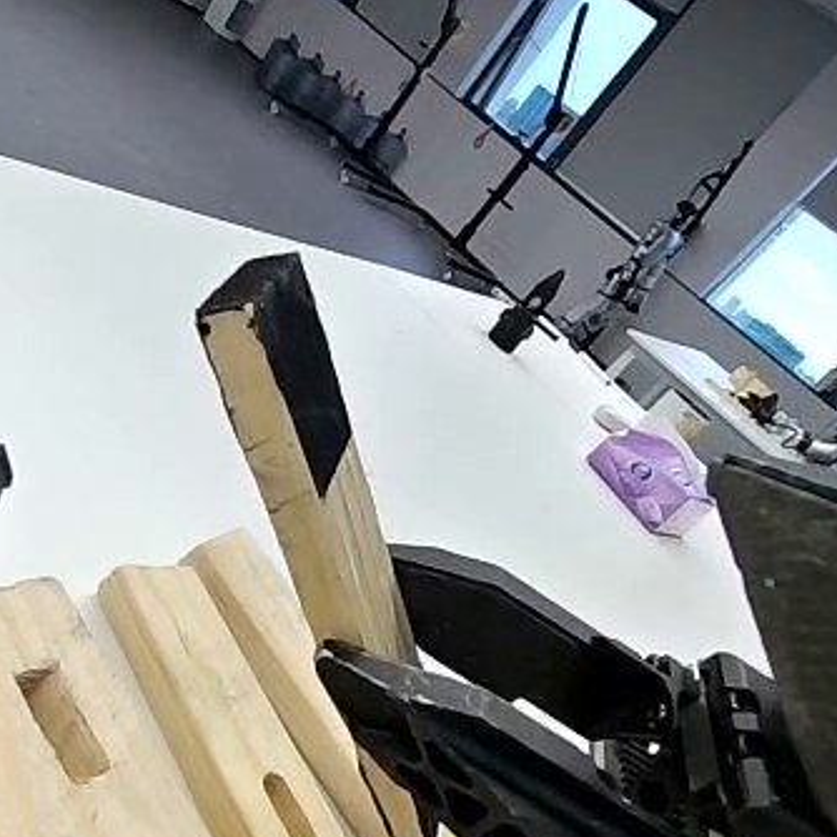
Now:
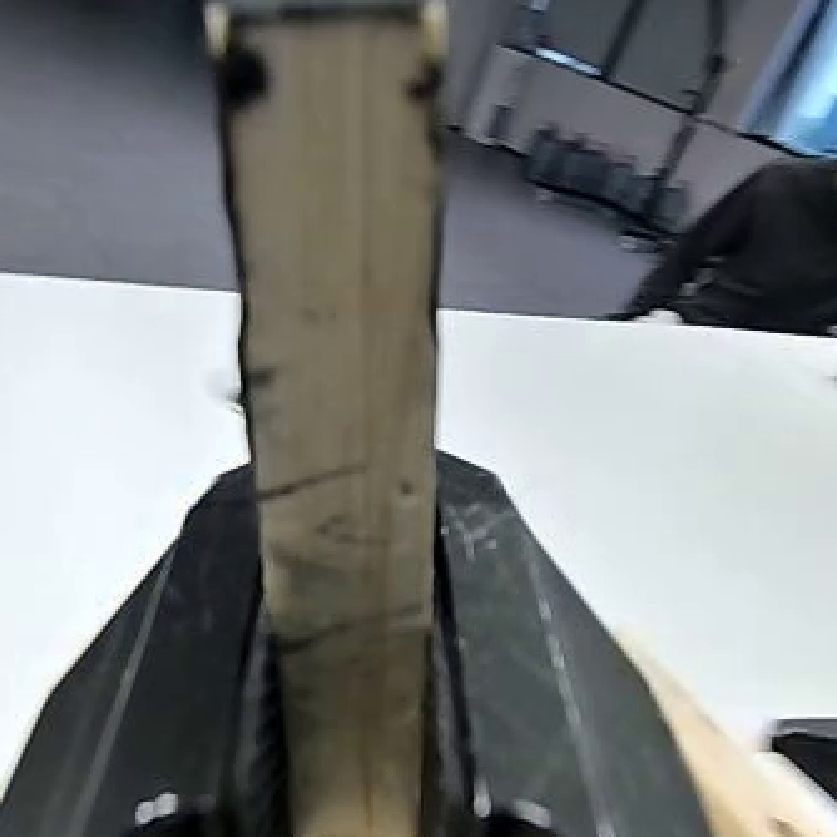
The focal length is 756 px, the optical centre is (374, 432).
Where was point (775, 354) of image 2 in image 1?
[441, 302]
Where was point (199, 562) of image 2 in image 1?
on the gripper
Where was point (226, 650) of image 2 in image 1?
on the gripper
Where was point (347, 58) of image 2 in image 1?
moved
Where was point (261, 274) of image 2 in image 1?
moved
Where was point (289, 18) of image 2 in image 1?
moved
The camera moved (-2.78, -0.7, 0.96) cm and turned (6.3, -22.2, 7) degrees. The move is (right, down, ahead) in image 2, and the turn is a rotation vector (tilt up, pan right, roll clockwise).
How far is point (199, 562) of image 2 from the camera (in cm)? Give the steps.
In image 1: it moves with the camera, so can't triangulate
Estimated depth ~ 6.8 cm
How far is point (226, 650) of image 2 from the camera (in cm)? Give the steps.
In image 1: it moves with the camera, so can't triangulate
Estimated depth ~ 6.0 cm
